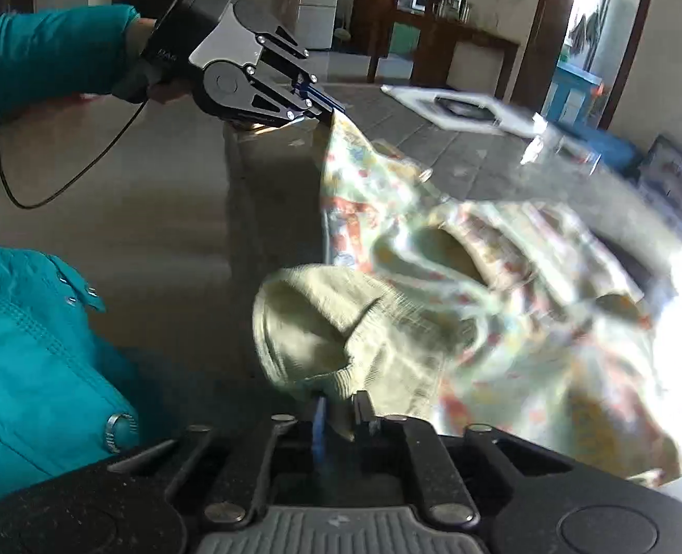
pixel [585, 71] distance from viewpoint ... 311 cm
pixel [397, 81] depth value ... 335 cm
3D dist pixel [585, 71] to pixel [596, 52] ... 33 cm
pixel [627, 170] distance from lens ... 146 cm
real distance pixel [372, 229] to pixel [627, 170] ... 187 cm
